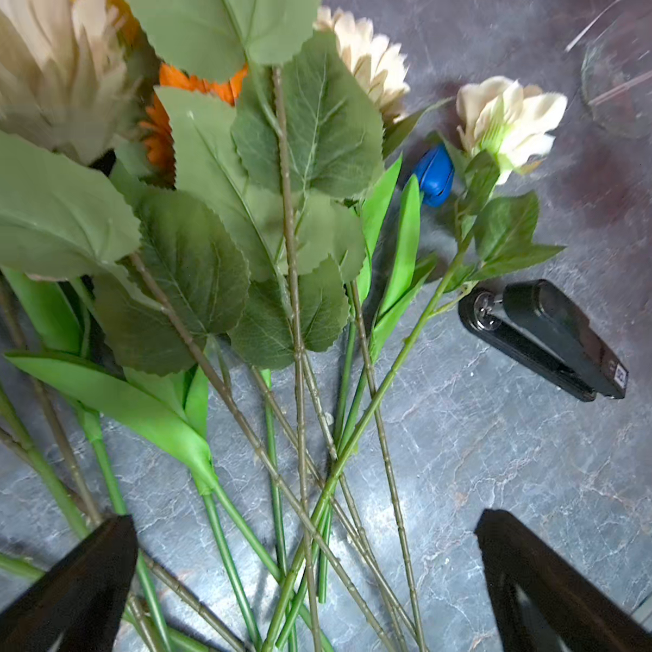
- end effector to the stem seen at (390, 474) axial (cm): 9.8
- TCP lateral offset to the stem seen at (390, 474) (cm): right by 5.0
